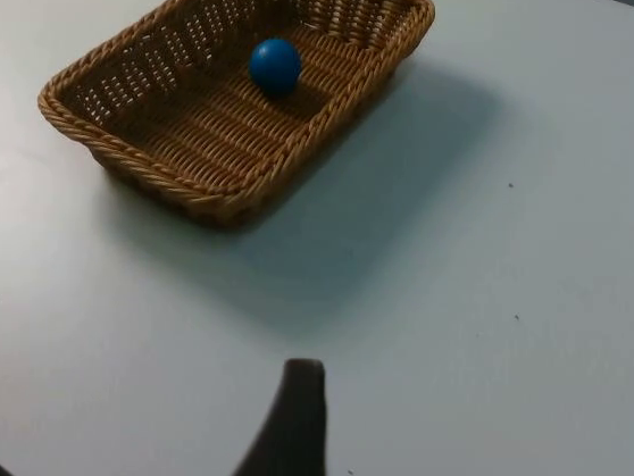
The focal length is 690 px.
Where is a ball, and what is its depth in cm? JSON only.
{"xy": [275, 64], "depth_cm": 56.0}
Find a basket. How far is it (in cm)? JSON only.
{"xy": [164, 103], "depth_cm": 58.2}
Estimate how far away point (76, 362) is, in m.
0.433
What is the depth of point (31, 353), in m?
0.438
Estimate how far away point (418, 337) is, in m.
0.444
